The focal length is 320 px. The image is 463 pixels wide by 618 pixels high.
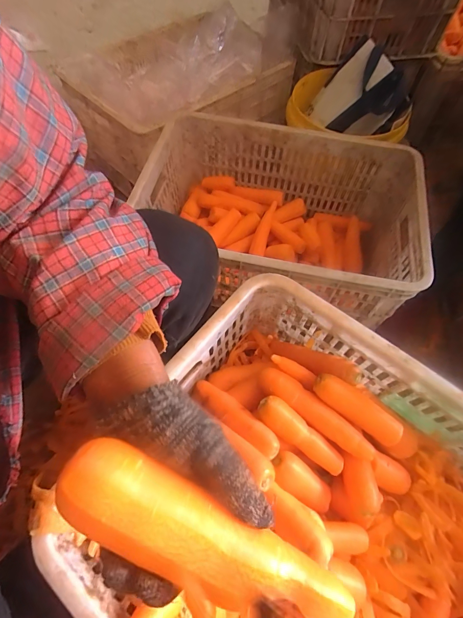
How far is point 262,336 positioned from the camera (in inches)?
22.27

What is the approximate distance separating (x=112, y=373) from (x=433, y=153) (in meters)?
1.112

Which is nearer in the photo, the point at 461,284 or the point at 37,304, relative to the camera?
the point at 37,304

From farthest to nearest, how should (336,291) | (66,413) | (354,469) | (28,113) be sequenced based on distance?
(66,413)
(336,291)
(354,469)
(28,113)

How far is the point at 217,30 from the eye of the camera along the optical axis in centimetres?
71.5

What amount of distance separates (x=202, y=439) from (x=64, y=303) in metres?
0.132

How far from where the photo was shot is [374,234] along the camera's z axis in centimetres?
77.0

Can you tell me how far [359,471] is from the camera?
15.98 inches

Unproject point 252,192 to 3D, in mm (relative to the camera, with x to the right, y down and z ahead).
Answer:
(48, -270, 743)

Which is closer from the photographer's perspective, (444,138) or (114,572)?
(114,572)

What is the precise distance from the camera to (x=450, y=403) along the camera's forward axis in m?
0.383

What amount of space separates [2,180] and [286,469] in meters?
0.406

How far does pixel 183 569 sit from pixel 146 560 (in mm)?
20

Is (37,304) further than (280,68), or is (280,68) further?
(280,68)

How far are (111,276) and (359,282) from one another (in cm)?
38.3

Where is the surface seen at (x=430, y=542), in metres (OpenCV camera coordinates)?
(0.256, 0.300, 0.414)

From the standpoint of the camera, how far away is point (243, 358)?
0.565 meters

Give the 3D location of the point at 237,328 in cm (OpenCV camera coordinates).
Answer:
(1.0, 3.0, 50.1)

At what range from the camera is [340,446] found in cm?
41.9

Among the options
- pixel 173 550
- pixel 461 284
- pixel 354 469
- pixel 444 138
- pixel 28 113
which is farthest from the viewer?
pixel 444 138

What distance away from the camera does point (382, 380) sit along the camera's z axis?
44.7cm

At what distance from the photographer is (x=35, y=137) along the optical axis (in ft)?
0.705

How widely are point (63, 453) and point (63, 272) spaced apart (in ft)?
1.694
